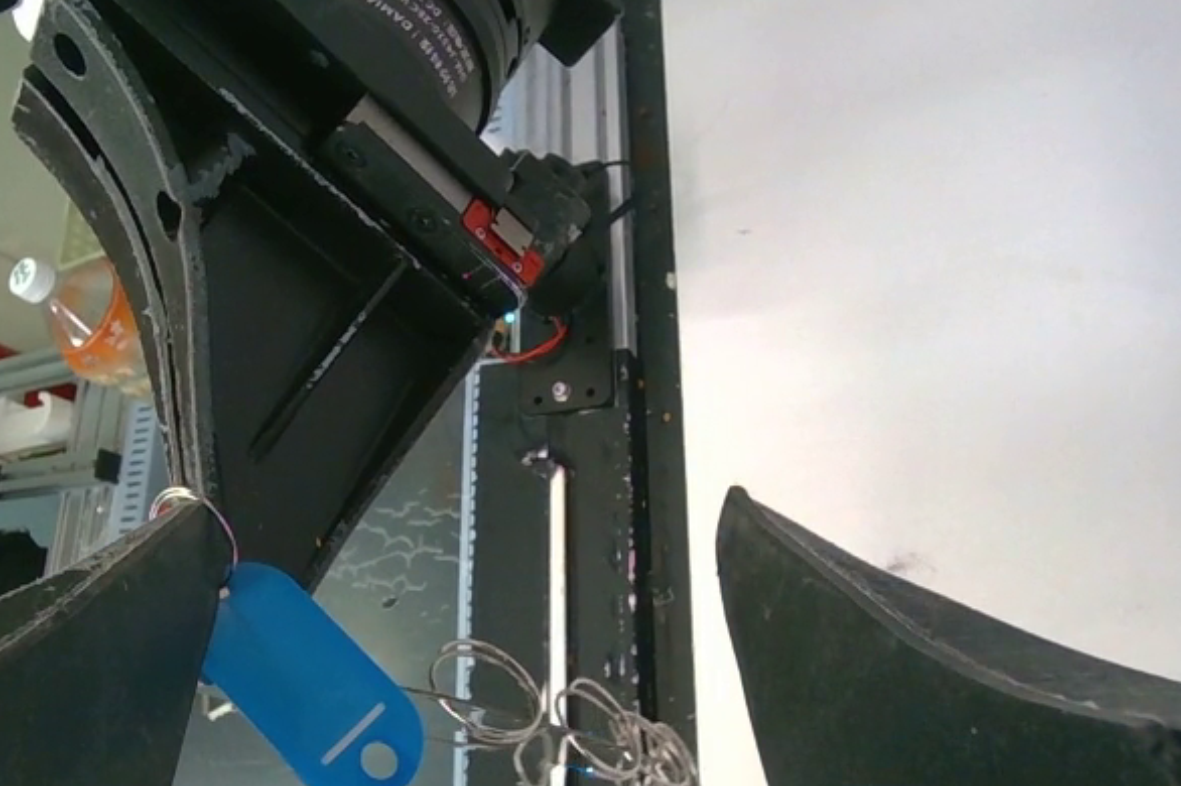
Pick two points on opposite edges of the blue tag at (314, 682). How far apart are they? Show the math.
True size: about 2.0 cm
Opposite edges: (263, 733), (355, 643)
Size in pixels = sqrt((355 - 263)^2 + (733 - 643)^2) = 129 px
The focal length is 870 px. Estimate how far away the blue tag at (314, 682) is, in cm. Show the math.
Depth = focal length * true size / size in pixels = 870 * 2.0 / 129 = 13.5 cm
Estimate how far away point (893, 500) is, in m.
0.51
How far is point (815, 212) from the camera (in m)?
0.58
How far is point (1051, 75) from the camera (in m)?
0.54
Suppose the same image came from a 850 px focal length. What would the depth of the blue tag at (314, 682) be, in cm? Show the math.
Depth = focal length * true size / size in pixels = 850 * 2.0 / 129 = 13.2 cm
